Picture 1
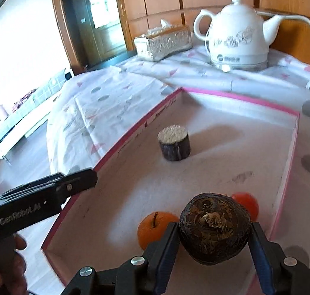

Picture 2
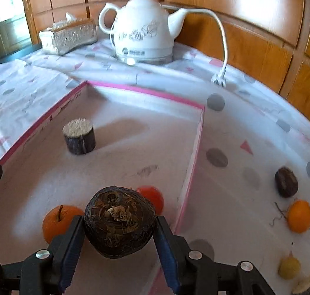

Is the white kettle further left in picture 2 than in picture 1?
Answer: Yes
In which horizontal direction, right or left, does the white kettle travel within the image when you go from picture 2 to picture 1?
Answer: Right
